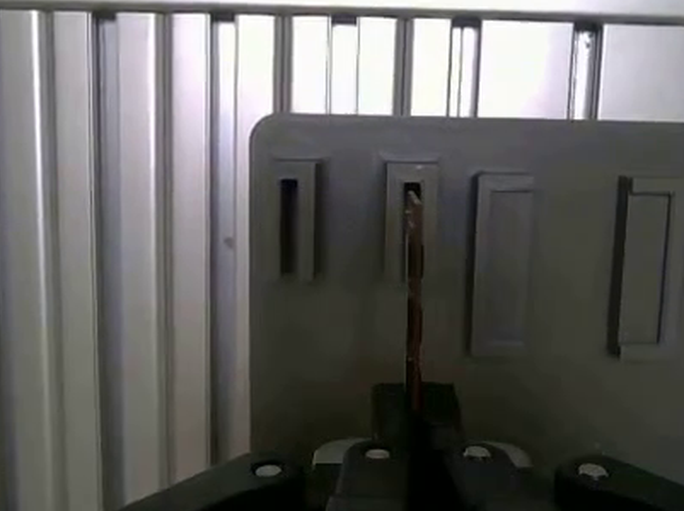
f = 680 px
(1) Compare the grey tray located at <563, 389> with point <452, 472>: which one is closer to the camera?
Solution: point <452, 472>
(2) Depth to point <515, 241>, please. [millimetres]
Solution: 209
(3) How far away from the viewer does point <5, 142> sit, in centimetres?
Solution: 23
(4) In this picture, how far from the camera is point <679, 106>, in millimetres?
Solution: 213
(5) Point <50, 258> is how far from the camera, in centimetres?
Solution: 24
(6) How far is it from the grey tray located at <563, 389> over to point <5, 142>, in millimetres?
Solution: 206
